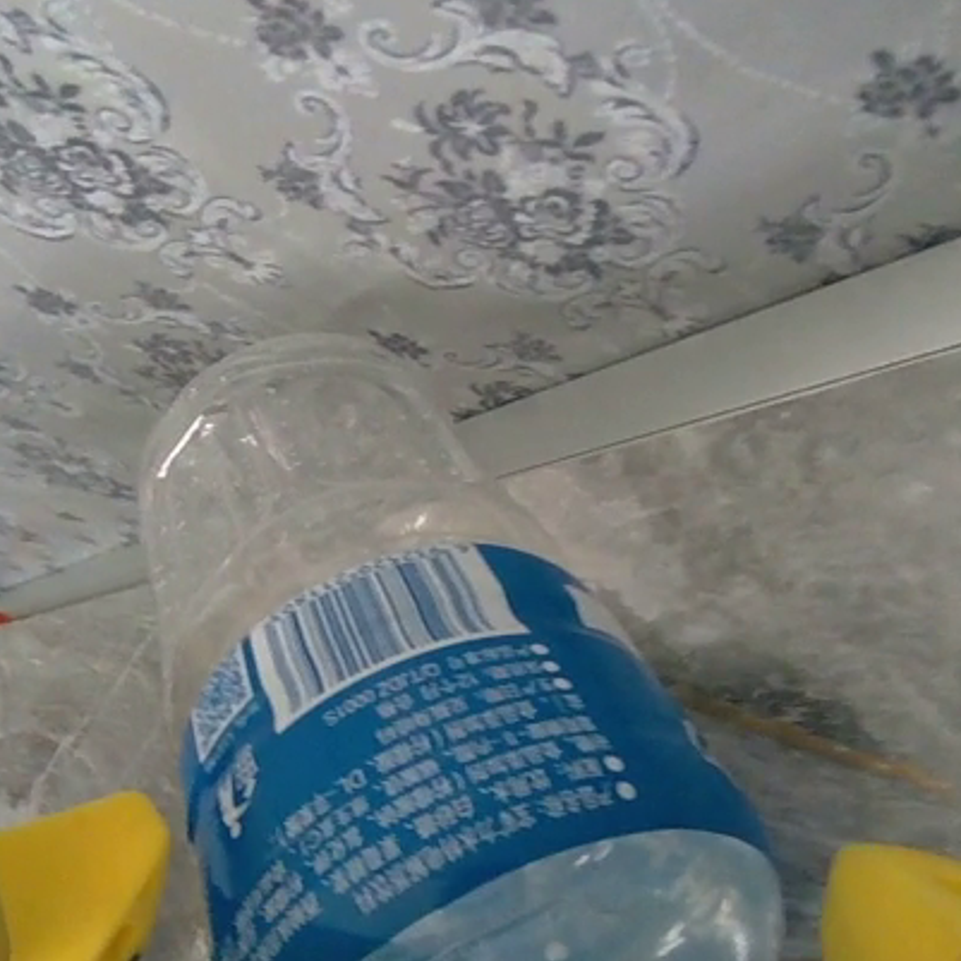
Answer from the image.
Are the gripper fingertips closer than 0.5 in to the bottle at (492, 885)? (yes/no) No.
